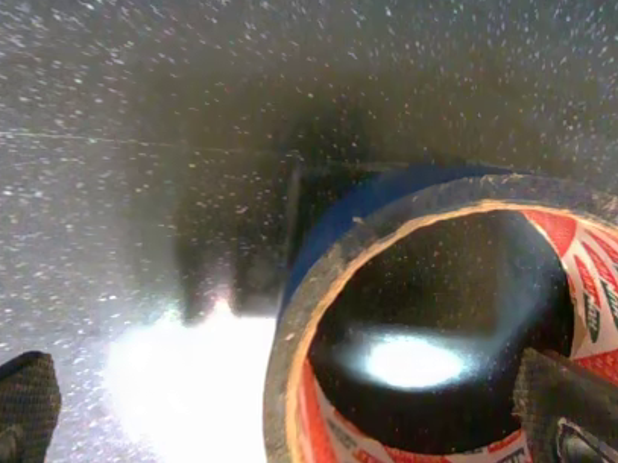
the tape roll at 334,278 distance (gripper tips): 2.1cm
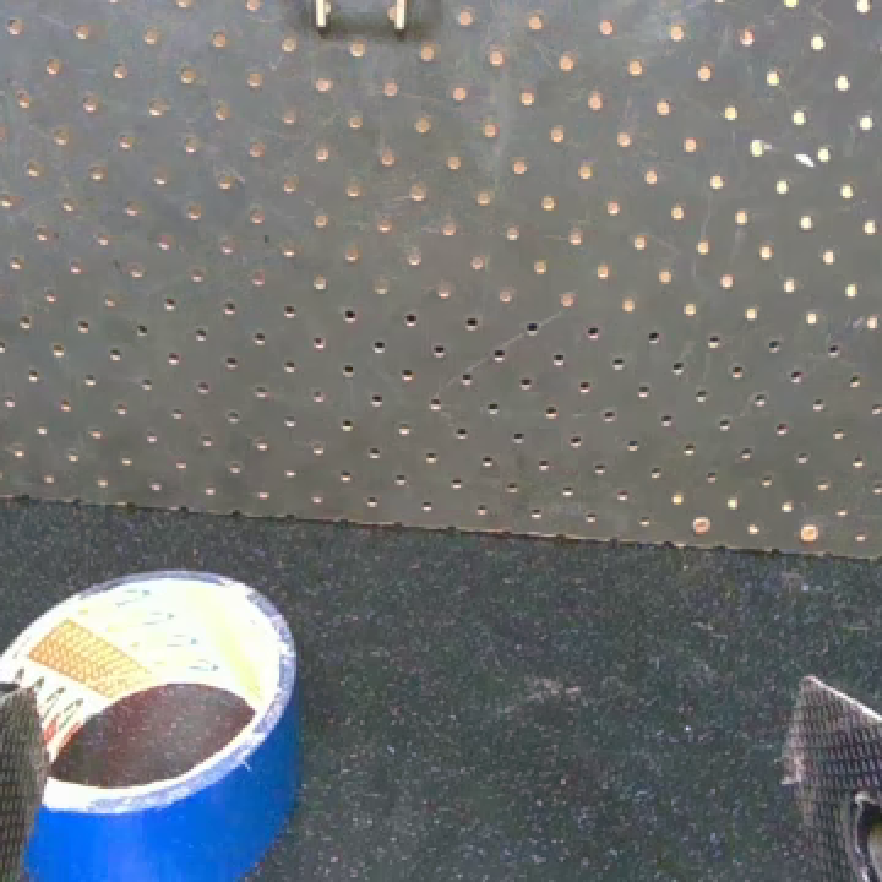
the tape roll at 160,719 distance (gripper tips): 21.3cm
